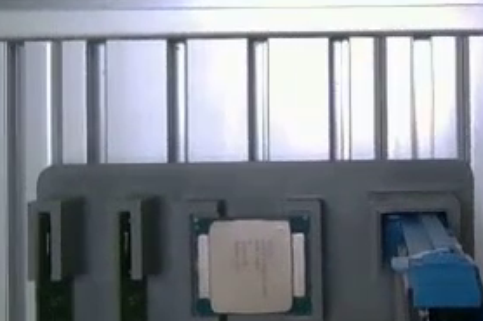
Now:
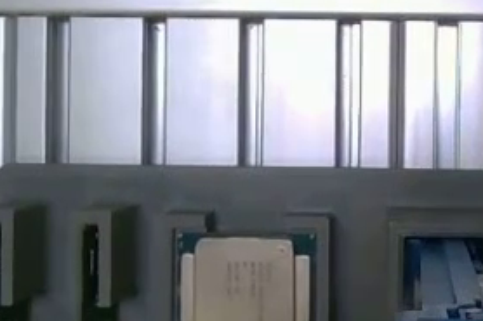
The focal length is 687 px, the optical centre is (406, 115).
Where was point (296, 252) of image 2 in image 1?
[292, 231]
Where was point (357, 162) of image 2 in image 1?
[348, 155]
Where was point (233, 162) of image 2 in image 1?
[244, 158]
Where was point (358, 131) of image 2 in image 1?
[349, 129]
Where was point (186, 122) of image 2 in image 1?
[204, 126]
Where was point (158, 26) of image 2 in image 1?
[179, 46]
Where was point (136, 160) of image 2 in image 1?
[163, 159]
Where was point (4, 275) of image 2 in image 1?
[54, 255]
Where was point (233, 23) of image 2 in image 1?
[242, 42]
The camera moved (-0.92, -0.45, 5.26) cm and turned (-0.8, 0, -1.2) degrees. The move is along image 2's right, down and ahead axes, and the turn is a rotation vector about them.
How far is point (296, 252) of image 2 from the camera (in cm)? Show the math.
In image 1: (292, 231)
Lens distortion: small
Corrected for the turn = (292, 231) rotated by (0.8, 0, 1.2) degrees = (290, 219)
Parallax in y = 219 - 252 = -33 px
Pixels from centre = 219 - 115 = 104 px
Depth = (focal length × move down - pixels from centre × move ahead) / parallax = (687 × (-0.45) - 104 × 5.26) / (-33) = (-309.15 - 547.04) / (-33) = -856.19 / (-33) = 25.9 cm
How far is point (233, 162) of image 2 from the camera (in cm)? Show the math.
In image 1: (244, 158)
Lens distortion: small
Corrected for the turn = (244, 158) rotated by (0.8, 0, 1.2) degrees = (243, 145)
Parallax in y = 145 - 162 = -17 px
Pixels from centre = 145 - 115 = 30 px
Depth = (focal length × move down - pixels from centre × move ahead) / parallax = (687 × (-0.45) - 30 × 5.26) / (-17) = (-309.15 - 157.8) / (-17) = -466.95 / (-17) = 27.5 cm
